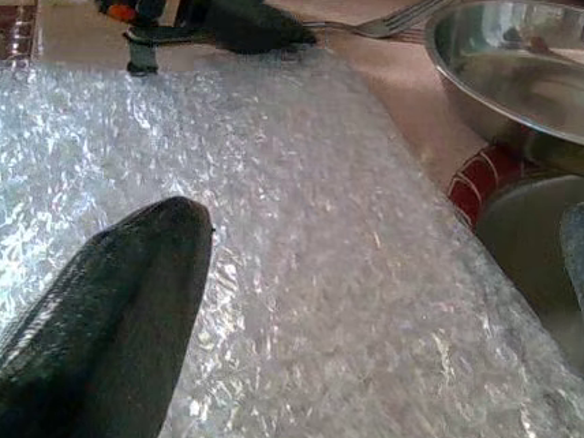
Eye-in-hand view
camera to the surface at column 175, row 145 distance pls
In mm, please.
~215 mm
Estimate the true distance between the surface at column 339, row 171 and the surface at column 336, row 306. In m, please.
~0.063 m
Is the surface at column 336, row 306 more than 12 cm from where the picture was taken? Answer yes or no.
yes
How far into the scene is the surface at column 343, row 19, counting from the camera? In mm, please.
~345 mm
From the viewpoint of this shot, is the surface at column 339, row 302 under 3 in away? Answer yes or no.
no
